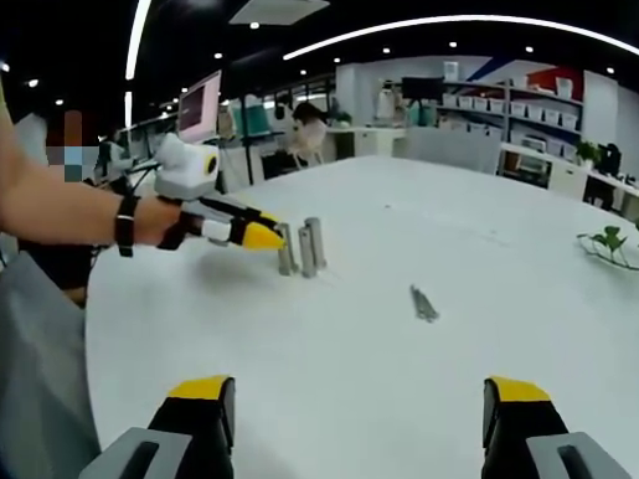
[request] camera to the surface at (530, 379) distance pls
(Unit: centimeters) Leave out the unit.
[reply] 14.4
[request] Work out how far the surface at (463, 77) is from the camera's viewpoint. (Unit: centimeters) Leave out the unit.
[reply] 400.1
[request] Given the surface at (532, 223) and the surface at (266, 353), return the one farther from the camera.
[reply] surface at (532, 223)
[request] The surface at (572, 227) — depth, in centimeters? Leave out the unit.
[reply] 39.1
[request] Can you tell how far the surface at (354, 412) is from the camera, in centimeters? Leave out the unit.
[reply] 15.8
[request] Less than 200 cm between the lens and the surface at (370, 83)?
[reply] no
